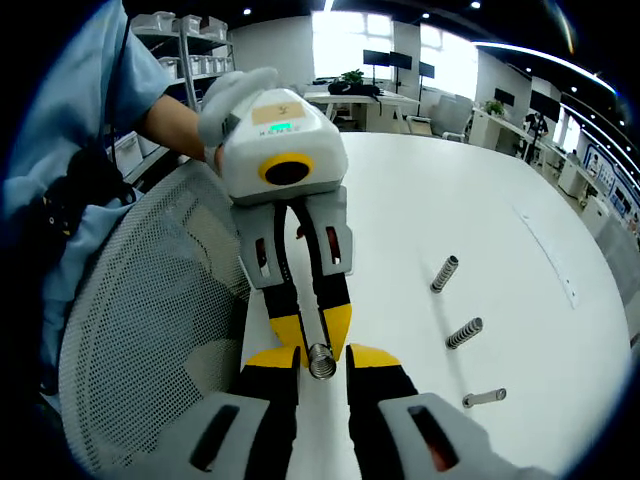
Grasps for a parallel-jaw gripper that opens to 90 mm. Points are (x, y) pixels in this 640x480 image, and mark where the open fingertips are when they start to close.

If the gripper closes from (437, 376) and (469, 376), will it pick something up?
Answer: No

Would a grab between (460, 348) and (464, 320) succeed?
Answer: Yes

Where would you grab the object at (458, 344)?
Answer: [[457, 355], [469, 315]]

